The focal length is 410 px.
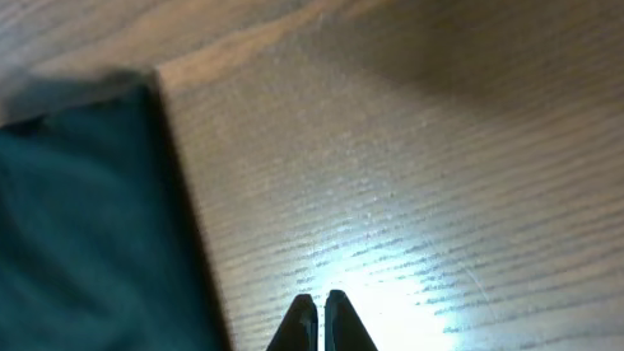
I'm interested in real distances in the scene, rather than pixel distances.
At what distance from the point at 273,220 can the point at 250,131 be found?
45 mm

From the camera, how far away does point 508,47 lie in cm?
16.5

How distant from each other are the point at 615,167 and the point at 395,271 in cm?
9.9

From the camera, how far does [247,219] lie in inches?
8.29

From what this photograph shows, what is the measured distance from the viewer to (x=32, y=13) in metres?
0.23

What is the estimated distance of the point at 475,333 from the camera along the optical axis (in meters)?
0.18

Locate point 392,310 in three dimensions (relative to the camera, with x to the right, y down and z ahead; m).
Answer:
(0.038, 0.064, 0.194)

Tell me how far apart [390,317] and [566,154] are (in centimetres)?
10.5

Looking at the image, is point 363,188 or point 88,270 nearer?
point 363,188

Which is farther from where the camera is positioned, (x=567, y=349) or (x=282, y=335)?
(x=567, y=349)

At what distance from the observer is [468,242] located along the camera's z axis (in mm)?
180

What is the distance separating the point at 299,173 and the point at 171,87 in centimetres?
8.1

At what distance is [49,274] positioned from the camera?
245mm

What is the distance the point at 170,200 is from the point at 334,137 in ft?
0.31

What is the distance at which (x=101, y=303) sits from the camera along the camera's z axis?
0.24m

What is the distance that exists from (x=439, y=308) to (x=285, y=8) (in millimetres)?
155

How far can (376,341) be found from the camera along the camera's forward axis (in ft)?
0.65

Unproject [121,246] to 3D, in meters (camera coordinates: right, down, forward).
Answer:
(-0.105, 0.039, 0.228)

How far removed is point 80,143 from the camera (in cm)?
22.3

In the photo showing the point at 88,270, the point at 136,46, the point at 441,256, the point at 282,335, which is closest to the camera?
the point at 282,335

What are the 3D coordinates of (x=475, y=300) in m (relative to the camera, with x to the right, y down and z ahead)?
(0.073, 0.056, 0.182)

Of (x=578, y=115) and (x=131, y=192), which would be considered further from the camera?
(x=131, y=192)

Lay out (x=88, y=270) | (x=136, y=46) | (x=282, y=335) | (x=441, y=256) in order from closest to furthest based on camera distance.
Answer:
(x=282, y=335) < (x=441, y=256) < (x=136, y=46) < (x=88, y=270)
